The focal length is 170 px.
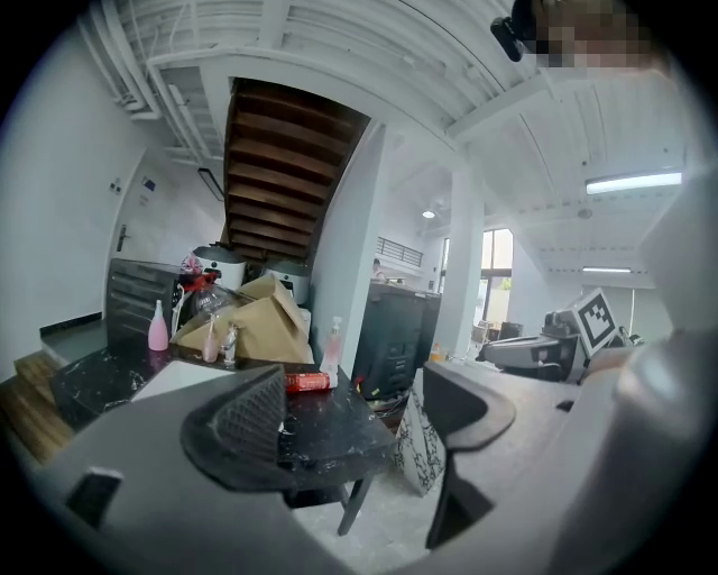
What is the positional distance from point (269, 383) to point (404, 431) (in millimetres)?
1382

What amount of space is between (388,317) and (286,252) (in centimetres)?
203.5

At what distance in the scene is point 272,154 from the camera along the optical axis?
137.2cm

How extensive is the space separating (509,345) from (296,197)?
2316 mm

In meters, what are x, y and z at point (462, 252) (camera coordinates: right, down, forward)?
(0.918, -0.280, 1.315)

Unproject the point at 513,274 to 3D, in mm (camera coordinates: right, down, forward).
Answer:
(4937, -308, 4215)

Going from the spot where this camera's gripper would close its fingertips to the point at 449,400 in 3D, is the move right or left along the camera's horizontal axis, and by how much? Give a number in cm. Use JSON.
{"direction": "right", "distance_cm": 3.1}

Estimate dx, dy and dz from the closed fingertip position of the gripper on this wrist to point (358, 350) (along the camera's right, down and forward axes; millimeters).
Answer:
(2, 469, 1157)

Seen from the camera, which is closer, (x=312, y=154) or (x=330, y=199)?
(x=312, y=154)

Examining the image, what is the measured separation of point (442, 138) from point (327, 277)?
177.8 centimetres

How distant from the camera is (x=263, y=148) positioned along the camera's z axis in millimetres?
1323

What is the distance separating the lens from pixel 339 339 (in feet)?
2.372

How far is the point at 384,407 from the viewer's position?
1164 mm

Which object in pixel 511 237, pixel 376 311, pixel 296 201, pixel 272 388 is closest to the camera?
pixel 272 388

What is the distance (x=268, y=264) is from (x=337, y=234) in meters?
0.797

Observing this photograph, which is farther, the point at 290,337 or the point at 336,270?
the point at 336,270

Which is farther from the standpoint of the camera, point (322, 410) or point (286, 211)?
point (286, 211)

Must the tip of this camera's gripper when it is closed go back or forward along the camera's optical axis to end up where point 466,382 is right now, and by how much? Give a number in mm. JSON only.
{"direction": "back", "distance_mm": 56}

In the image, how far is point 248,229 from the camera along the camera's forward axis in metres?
2.111

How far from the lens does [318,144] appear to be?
1.346m

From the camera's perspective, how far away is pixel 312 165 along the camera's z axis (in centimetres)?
155.9

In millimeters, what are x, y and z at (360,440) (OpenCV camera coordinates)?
(9, 411, 349)

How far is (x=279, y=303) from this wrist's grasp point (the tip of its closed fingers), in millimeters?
618

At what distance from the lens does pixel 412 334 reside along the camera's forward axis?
4.520ft

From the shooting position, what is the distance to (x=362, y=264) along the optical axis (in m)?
1.091

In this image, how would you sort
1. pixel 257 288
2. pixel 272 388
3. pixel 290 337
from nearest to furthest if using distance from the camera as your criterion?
pixel 272 388
pixel 290 337
pixel 257 288

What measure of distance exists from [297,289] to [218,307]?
3.062ft
